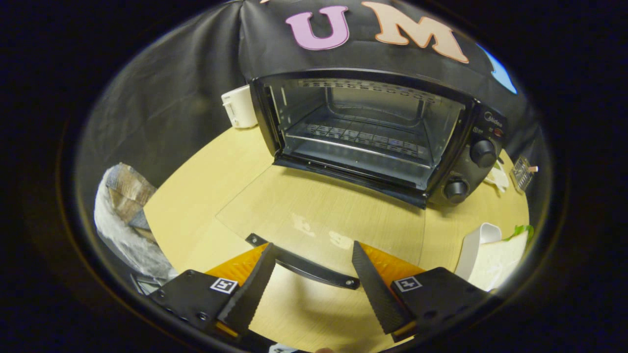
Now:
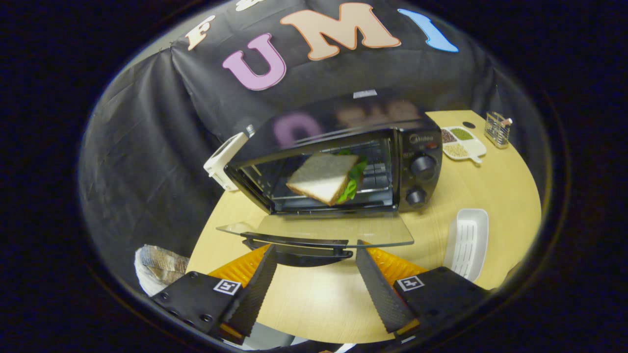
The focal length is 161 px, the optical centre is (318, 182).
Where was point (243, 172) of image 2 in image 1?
[270, 92]
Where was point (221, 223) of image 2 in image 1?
[209, 159]
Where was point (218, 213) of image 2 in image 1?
[212, 147]
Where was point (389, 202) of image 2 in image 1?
[423, 186]
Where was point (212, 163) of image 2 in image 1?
[232, 93]
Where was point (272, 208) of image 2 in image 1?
[280, 149]
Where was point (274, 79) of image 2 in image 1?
[331, 44]
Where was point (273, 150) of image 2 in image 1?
[325, 70]
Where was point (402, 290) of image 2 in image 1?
on the gripper
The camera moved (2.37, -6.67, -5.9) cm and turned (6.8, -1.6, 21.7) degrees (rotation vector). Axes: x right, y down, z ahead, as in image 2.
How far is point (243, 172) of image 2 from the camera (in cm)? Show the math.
Same point in image 1: (270, 92)
Lens distortion: too large to triangulate
Depth ≈ 26.5 cm
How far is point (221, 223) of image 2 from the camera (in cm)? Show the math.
Same point in image 1: (209, 159)
Lens distortion: too large to triangulate
Depth ≈ 45.6 cm
